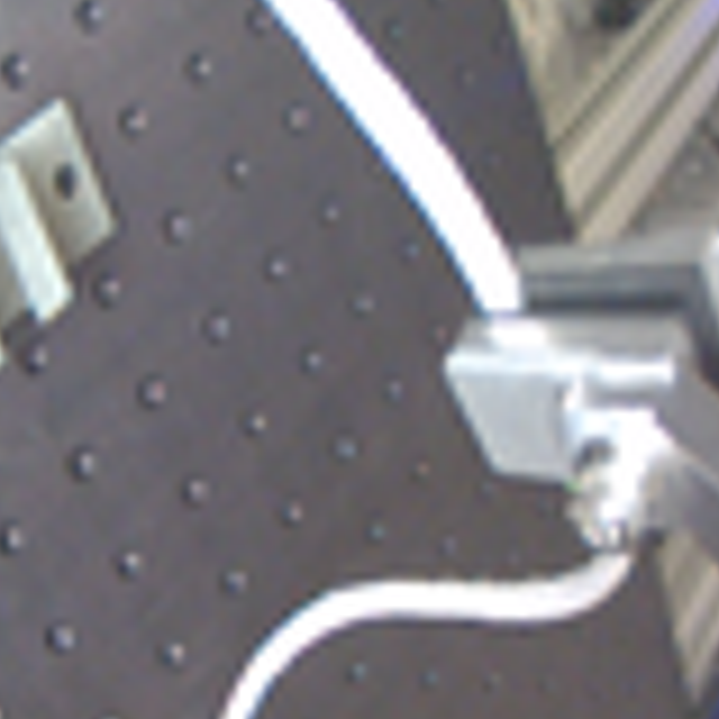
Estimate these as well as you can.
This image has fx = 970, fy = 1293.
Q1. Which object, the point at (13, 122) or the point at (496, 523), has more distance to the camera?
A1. The point at (496, 523)

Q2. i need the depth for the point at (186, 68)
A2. ~26.0 centimetres

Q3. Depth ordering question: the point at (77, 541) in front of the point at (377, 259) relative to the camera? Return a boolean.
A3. True

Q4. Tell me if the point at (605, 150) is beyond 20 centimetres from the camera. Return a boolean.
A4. True

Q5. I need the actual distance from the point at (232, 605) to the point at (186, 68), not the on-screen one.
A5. ~11.4 centimetres

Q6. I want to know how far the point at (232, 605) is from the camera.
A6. ~26.9 centimetres

